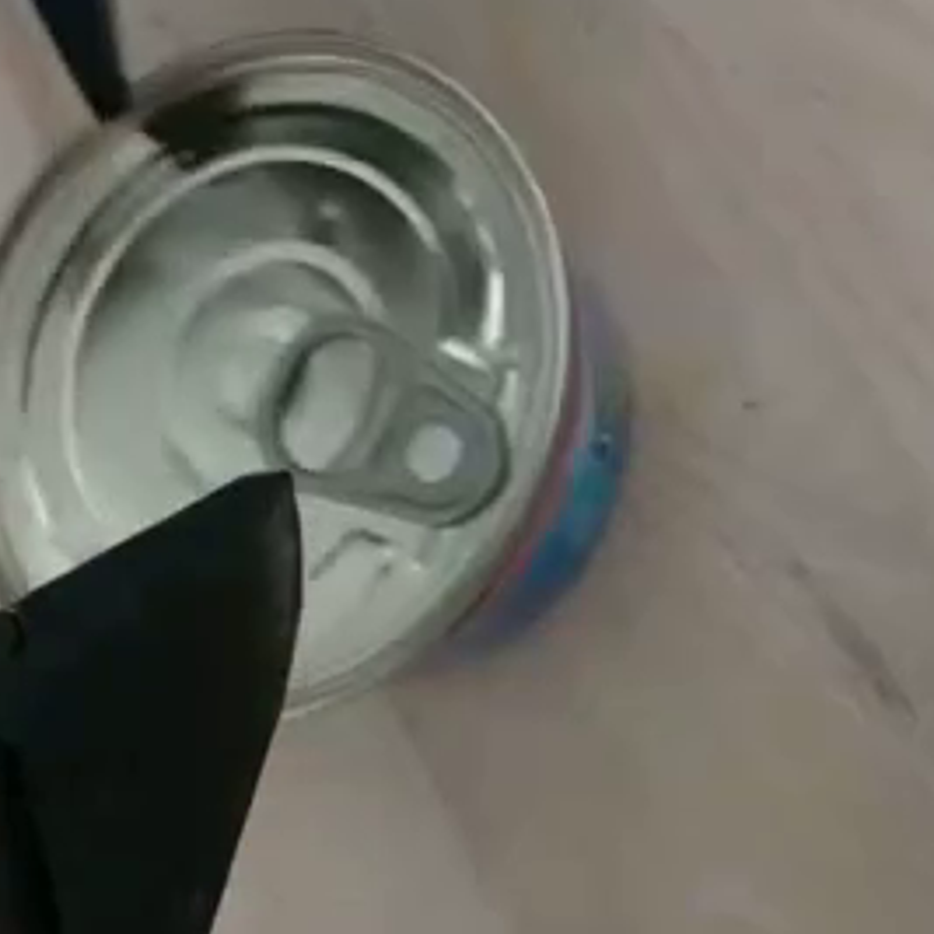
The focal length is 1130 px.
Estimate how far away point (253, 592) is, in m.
0.090
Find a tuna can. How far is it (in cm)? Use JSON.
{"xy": [278, 299], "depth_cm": 13.7}
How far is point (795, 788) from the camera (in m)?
0.142
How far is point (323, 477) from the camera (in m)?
0.131
